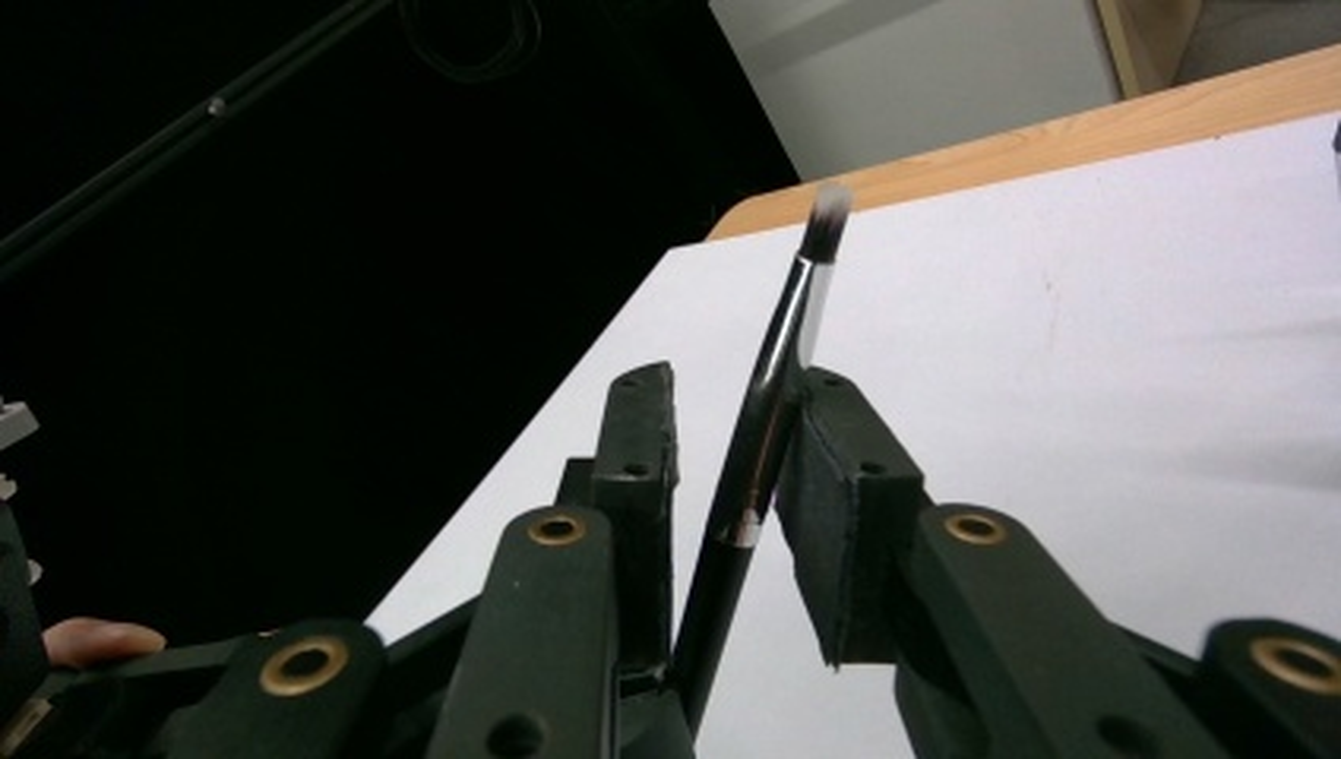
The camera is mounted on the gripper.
The length of the brush is what? Roughly is fine.
At full length, the brush measures close to 80 mm.
I'd like the distance from the camera to the brush. Roughly is fine.
From the viewpoint of this photo, the brush is 81 mm away.
